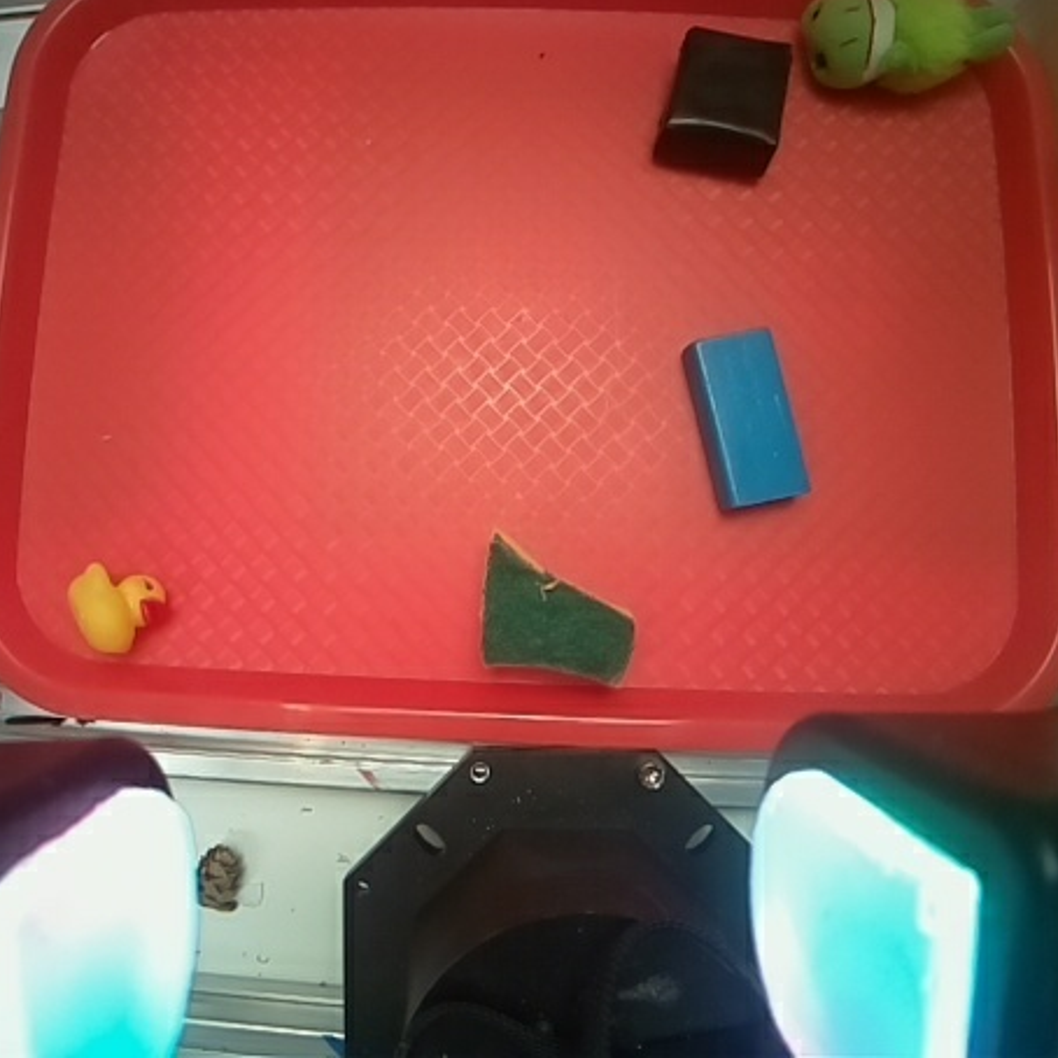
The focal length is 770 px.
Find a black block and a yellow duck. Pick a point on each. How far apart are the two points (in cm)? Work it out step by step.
Black block: at (723, 101), depth: about 29.3 cm
Yellow duck: at (110, 611), depth: about 27.1 cm
Offset in the image plane: about 30.1 cm
Depth offset = 29.3 - 27.1 = 2.2 cm
Distance = sqrt(offset in the image plane^2 + depth offset^2) = sqrt(30.1^2 + 2.2^2) = 30.2 cm
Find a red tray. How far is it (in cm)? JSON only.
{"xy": [509, 714], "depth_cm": 26.8}
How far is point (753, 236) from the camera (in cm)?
30.1
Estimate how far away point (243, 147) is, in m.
0.31
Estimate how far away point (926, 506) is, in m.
0.29
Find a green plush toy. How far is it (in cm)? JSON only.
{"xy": [896, 36], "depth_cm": 28.6}
